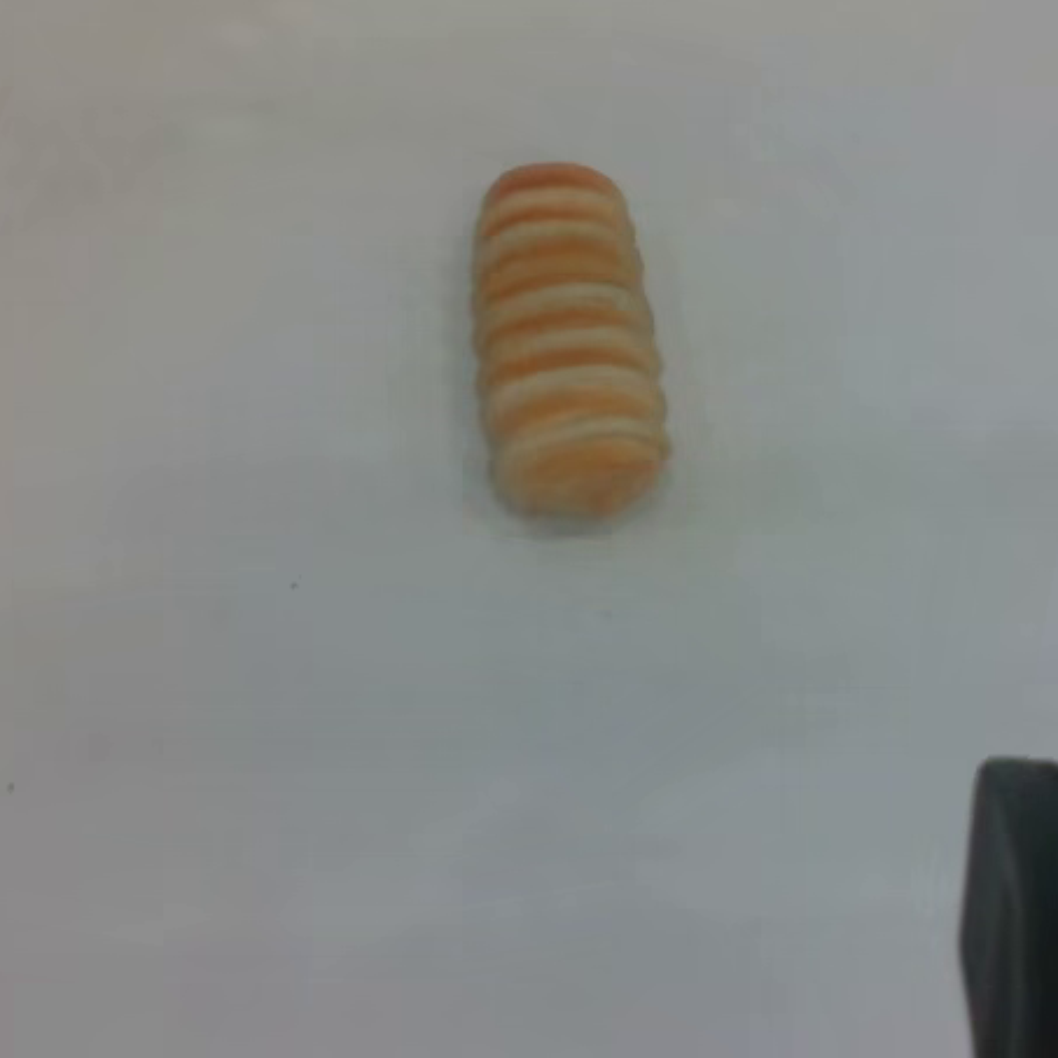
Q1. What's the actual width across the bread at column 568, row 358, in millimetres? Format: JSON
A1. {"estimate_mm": 61}

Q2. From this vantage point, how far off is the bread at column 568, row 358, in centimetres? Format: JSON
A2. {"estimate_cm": 47.3}

